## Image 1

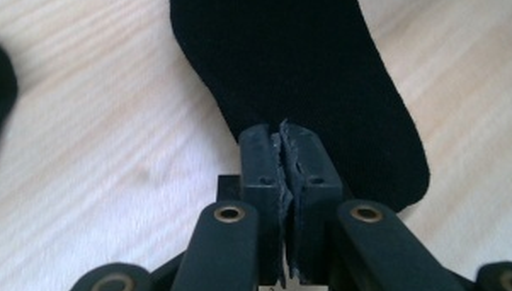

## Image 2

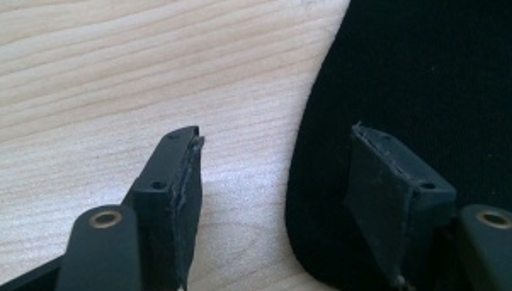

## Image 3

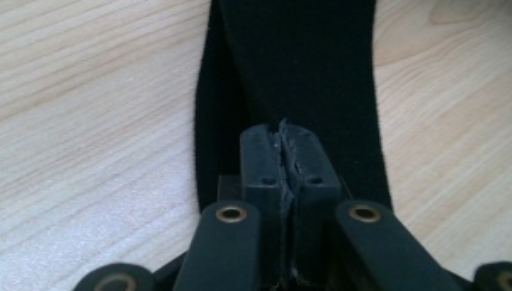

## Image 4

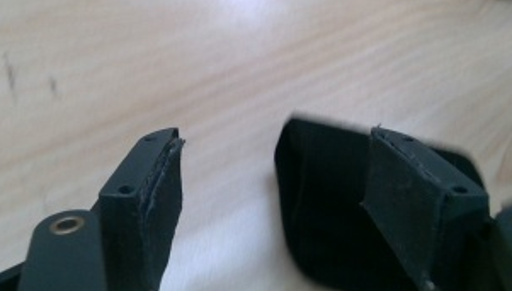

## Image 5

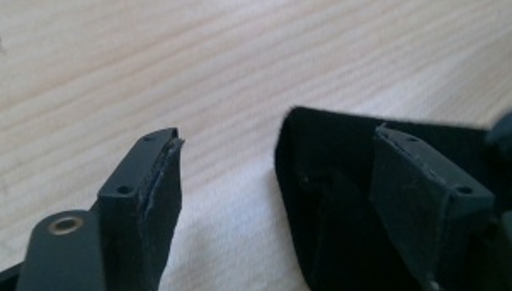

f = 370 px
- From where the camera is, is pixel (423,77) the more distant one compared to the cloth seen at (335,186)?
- Yes
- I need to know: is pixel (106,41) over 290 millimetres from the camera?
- No
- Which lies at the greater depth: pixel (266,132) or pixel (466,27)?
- Pixel (466,27)
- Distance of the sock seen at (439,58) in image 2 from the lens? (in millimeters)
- Approximately 152 millimetres
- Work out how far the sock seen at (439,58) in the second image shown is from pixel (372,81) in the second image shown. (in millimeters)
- Approximately 32 millimetres
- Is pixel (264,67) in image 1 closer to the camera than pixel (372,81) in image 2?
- Yes
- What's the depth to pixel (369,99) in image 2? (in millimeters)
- Approximately 143 millimetres
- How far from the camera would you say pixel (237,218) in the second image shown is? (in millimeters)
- Approximately 123 millimetres
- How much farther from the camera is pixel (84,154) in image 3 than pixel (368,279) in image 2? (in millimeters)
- 35 millimetres
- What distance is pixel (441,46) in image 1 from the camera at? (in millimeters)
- Approximately 159 millimetres
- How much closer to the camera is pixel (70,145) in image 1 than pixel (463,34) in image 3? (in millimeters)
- 82 millimetres
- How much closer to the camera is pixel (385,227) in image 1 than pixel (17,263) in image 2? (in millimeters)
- 45 millimetres
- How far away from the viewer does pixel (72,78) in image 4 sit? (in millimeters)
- Approximately 209 millimetres
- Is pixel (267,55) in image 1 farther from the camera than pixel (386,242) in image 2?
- Yes
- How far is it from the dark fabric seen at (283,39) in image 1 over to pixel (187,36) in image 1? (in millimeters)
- Approximately 35 millimetres
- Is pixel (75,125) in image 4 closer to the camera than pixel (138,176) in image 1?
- No
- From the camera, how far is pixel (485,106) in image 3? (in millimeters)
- Approximately 190 millimetres
